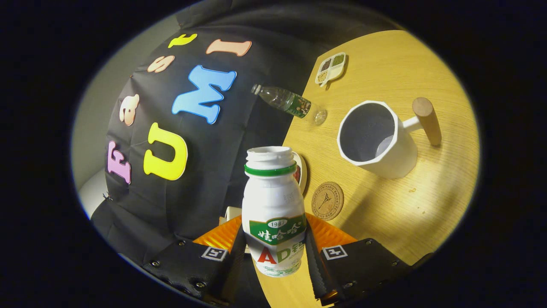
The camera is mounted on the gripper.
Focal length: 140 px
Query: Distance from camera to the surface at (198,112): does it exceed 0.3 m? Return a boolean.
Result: True
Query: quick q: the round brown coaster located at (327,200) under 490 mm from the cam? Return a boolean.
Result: True
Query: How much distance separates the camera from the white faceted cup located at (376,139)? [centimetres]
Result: 16.8 cm
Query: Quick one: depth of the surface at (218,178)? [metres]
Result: 0.662 m
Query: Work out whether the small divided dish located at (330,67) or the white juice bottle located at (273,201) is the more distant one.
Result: The small divided dish
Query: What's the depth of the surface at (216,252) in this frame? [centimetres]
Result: 6.2 cm
